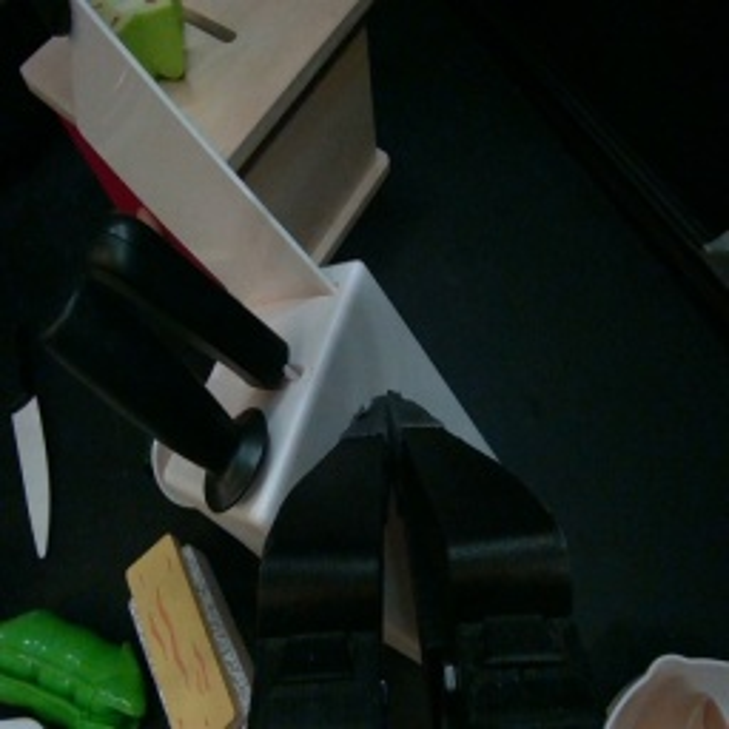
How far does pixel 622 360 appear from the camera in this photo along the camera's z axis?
0.237 m

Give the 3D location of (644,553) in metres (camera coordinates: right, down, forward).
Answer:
(0.125, 0.065, 0.199)

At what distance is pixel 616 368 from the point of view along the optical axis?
9.26 inches

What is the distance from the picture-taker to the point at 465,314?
258 millimetres

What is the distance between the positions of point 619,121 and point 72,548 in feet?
1.234

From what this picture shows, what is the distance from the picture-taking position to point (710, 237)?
0.831 feet

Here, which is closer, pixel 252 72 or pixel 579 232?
pixel 252 72

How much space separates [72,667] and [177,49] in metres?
0.209

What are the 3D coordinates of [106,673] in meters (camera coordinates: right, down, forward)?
(-0.115, 0.103, 0.195)

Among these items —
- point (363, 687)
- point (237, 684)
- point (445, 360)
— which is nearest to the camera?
point (363, 687)

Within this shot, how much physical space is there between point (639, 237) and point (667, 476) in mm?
113

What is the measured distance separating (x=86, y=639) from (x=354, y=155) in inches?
8.99

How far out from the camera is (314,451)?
0.355 ft

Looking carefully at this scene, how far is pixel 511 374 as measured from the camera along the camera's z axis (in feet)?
0.788

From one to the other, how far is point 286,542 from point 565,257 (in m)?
0.242

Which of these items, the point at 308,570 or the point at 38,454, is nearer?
the point at 308,570

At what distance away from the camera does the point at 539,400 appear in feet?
0.765

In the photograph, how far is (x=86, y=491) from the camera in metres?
0.244

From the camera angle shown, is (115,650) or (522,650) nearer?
(522,650)

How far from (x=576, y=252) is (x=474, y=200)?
0.068m

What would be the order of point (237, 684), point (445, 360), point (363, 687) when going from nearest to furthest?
point (363, 687), point (237, 684), point (445, 360)

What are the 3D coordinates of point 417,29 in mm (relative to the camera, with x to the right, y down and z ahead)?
(42, -209, 372)

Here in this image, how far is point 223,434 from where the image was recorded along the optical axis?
100 millimetres
